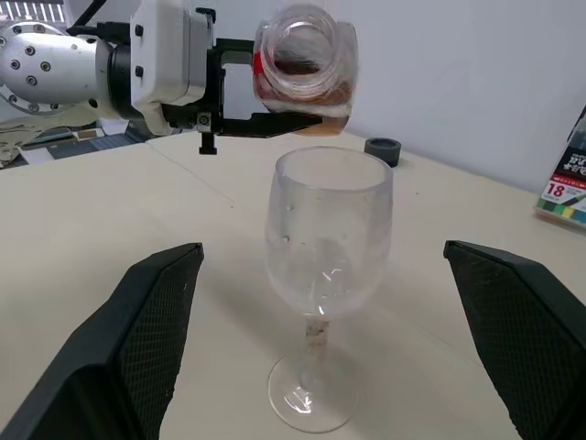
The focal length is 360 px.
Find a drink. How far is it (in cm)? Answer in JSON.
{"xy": [307, 96], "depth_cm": 21.2}
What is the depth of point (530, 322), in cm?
6.8
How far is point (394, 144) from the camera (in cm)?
66.9
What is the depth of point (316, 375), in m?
0.28
